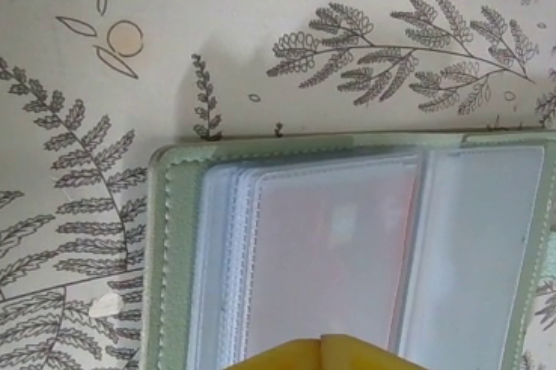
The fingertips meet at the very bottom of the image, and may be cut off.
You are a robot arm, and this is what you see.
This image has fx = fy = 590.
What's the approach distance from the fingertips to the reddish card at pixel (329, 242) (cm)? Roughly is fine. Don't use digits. Five centimetres
